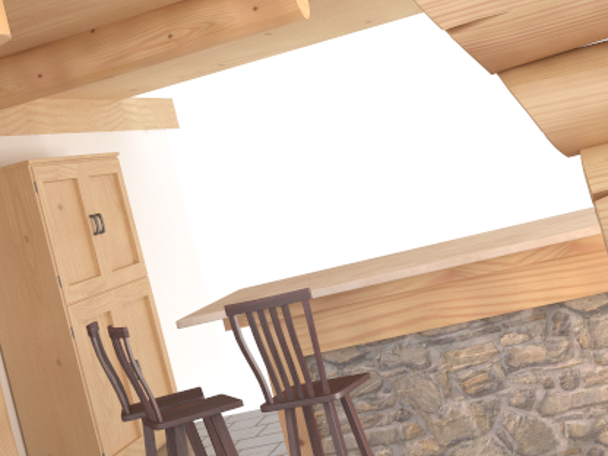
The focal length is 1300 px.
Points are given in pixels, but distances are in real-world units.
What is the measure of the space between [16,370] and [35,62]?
2.42m

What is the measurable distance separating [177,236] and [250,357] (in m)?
8.24

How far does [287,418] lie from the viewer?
225 inches

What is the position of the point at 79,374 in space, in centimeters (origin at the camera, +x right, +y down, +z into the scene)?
(-161, 105, 921)

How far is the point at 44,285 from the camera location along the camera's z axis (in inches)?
363

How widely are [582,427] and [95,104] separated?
290 inches

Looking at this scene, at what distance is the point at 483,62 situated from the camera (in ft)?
14.3

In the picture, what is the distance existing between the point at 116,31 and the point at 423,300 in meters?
3.07

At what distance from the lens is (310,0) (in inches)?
374

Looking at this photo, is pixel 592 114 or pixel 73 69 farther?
pixel 73 69

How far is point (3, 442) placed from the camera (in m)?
8.65

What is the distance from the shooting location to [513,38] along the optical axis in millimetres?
4274

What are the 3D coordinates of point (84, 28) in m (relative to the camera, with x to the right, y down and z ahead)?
(-1.38, -1.25, 8.04)

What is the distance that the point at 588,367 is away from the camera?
19.9ft

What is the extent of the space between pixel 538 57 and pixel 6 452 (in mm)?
5490

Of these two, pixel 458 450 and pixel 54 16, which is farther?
pixel 54 16

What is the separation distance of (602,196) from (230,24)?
410 centimetres

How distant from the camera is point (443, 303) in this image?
6.09m

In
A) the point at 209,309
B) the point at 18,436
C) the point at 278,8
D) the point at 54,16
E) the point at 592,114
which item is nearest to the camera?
the point at 592,114

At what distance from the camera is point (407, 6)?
11473 millimetres

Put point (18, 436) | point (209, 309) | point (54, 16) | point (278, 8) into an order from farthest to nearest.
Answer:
point (18, 436), point (278, 8), point (54, 16), point (209, 309)

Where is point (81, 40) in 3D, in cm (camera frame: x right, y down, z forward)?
(-142, -120, 815)

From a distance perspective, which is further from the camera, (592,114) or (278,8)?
(278,8)
